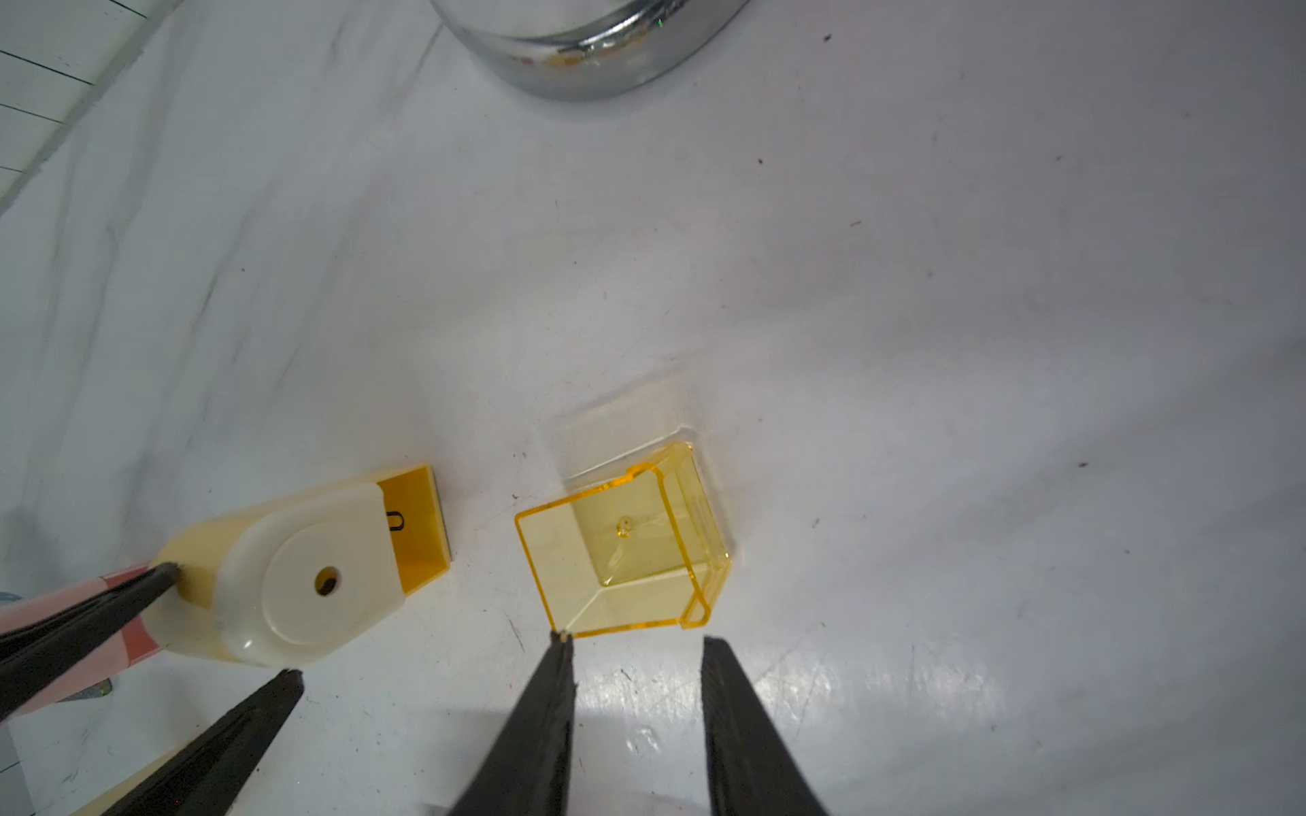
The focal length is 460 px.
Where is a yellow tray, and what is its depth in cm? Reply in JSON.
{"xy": [622, 559], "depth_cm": 17.8}
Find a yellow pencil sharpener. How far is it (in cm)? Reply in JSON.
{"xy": [311, 572], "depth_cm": 14.4}
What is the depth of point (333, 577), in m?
0.154
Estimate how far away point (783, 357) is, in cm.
14.8
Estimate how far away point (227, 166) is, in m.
0.240
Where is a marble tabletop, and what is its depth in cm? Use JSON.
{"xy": [918, 353], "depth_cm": 13.4}
